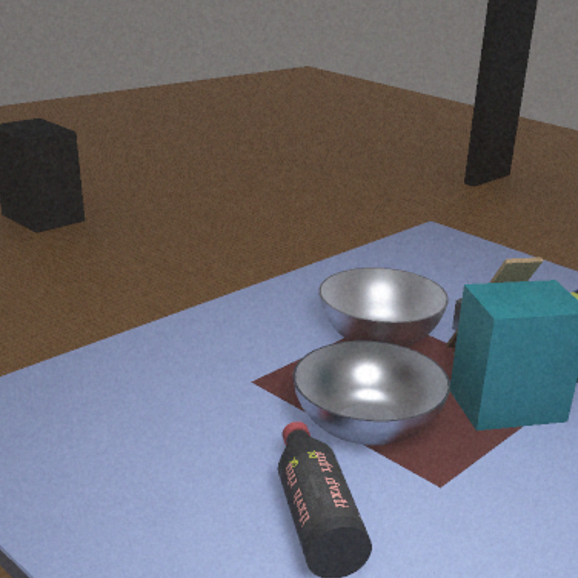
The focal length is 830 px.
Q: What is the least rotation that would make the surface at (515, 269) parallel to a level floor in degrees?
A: 55 deg
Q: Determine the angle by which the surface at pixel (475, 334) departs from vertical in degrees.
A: 0 deg
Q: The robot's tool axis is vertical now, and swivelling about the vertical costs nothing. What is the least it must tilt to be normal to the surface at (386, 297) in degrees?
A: 55 deg
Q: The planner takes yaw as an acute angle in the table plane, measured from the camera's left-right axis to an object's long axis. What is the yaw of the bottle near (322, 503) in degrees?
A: 79 deg
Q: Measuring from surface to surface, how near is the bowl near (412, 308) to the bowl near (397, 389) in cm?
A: 4 centimeters
